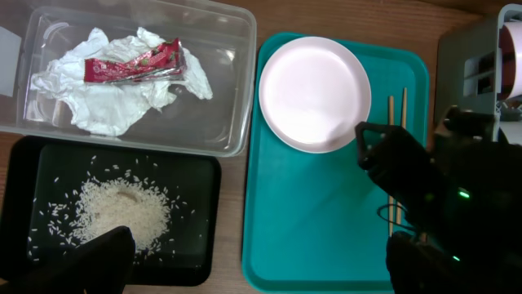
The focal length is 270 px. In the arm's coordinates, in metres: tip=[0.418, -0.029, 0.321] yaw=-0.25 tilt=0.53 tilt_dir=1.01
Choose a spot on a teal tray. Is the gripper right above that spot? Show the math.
Teal tray: at (316, 236)
Where the gripper would land: (224, 178)
Offset right in the image ≈ 0.150 m
Offset up in the image ≈ -0.096 m
Image right, in the arm's axes = (cos(yaw), sin(yaw)) = (cos(-0.25), sin(-0.25)) = (0.969, -0.247)
Image up, in the arm's axes = (-sin(yaw), cos(yaw)) = (0.247, 0.969)
Move = offset right · image right + offset up · image up = 0.150 · (0.969, -0.247) + (-0.096) · (0.247, 0.969) = (0.122, -0.130) m
Goal = tip + move = (0.418, -0.029) + (0.122, -0.130) = (0.540, -0.159) m
Length of the move = √(0.122² + (-0.130)²) = 0.178 m
Lined up (within 0.02 m)? 0.178 ≥ 0.02, so no
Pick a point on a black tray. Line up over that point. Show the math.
Black tray: at (47, 159)
Where the gripper would land: (224, 178)
Offset right in the image ≈ -0.254 m
Offset up in the image ≈ 0.027 m
Image right, in the arm's axes = (cos(yaw), sin(yaw)) = (cos(-0.25), sin(-0.25)) = (0.969, -0.247)
Image up, in the arm's axes = (-sin(yaw), cos(yaw)) = (0.247, 0.969)
Move = offset right · image right + offset up · image up = -0.254 · (0.969, -0.247) + 0.027 · (0.247, 0.969) = (-0.239, 0.089) m
Goal = tip + move = (0.418, -0.029) + (-0.239, 0.089) = (0.179, 0.060) m
Length of the move = √((-0.239)² + 0.089²) = 0.255 m
Lined up to begin with (within 0.02 m)? 0.255 ≥ 0.02, so no
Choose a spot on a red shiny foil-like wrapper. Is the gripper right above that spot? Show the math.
Red shiny foil-like wrapper: at (160, 64)
Where the gripper would land: (224, 178)
Offset right in the image ≈ -0.092 m
Offset up in the image ≈ 0.158 m
Image right, in the arm's axes = (cos(yaw), sin(yaw)) = (cos(-0.25), sin(-0.25)) = (0.969, -0.247)
Image up, in the arm's axes = (-sin(yaw), cos(yaw)) = (0.247, 0.969)
Move = offset right · image right + offset up · image up = -0.092 · (0.969, -0.247) + 0.158 · (0.247, 0.969) = (-0.050, 0.176) m
Goal = tip + move = (0.418, -0.029) + (-0.050, 0.176) = (0.368, 0.147) m
Length of the move = √((-0.050)² + 0.176²) = 0.183 m
Lined up (within 0.02 m)? 0.183 ≥ 0.02, so no
